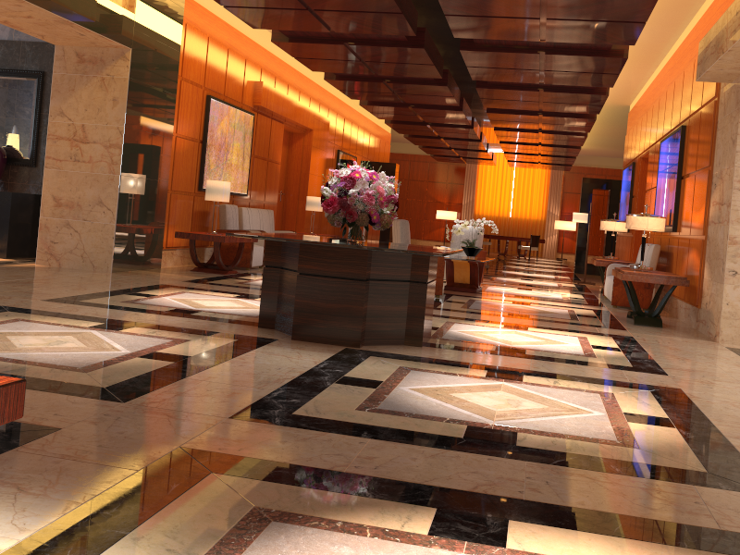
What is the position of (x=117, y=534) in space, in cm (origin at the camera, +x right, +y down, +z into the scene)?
(-71, 71, 235)

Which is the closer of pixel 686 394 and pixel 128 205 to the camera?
pixel 686 394

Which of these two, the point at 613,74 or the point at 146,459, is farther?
the point at 613,74

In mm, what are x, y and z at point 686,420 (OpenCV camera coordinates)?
(1727, 775, 4530)

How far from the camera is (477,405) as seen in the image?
443cm

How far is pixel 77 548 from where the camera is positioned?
224 cm

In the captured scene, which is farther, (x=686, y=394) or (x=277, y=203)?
(x=277, y=203)

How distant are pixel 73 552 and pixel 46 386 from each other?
1.96 m

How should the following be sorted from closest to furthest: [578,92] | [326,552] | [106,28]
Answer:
1. [326,552]
2. [106,28]
3. [578,92]

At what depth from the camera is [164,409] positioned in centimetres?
376

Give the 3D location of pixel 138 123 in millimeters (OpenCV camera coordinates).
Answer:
(-2906, -1931, 10177)

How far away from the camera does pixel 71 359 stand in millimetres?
4677

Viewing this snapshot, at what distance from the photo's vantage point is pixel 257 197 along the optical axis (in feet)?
49.1

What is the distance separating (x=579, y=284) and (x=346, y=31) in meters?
8.34

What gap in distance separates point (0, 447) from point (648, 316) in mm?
7950

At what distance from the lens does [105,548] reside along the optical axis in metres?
2.26

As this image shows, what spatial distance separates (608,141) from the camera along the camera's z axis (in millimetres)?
26700

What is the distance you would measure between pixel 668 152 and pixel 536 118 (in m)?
4.86

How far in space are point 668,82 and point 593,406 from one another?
10.0 meters

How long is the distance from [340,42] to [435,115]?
6634mm

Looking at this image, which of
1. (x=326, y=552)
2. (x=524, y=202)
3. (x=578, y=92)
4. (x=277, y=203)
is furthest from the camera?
(x=524, y=202)

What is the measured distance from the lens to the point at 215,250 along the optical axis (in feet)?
36.2

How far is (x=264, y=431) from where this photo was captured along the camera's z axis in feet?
11.6
